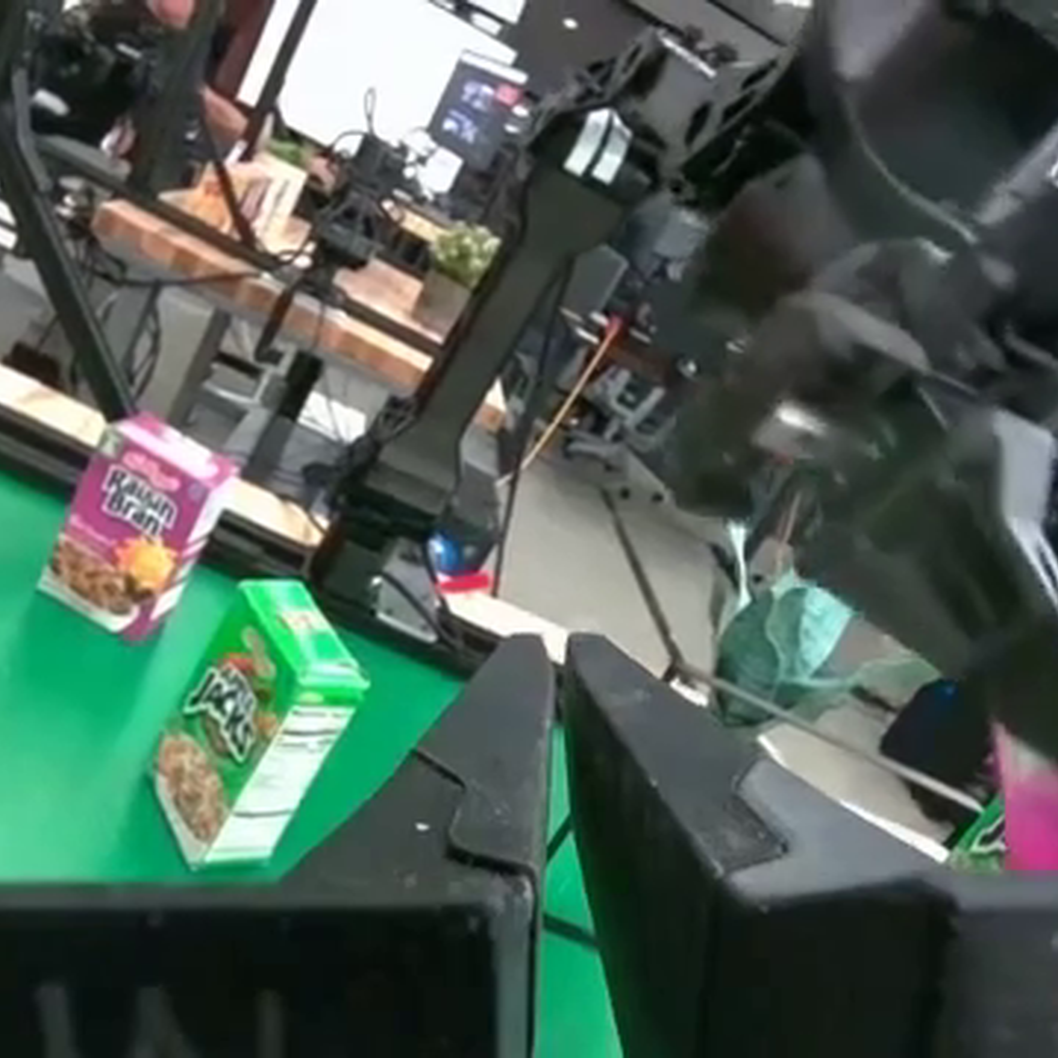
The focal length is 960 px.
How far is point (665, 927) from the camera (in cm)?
6.7
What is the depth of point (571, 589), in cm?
317.6
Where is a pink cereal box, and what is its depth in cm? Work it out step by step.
Pixel: (151, 489)
Edges: (91, 618), (180, 435)
Apparent size = √((180 − 91)² + (618 − 435)²) = 203 px
True size ≈ 12.7 cm
Distance from the camera = focal length × true size / apparent size = 960 × 12.7 / 203 = 60.1 cm
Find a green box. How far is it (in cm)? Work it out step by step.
Pixel: (274, 695)
Edges: (185, 858), (318, 609)
Apparent size = √((318 − 185)² + (858 − 609)²) = 282 px
True size ≈ 13.6 cm
Distance from the camera = focal length × true size / apparent size = 960 × 13.6 / 282 = 46.3 cm
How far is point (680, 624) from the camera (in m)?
3.406
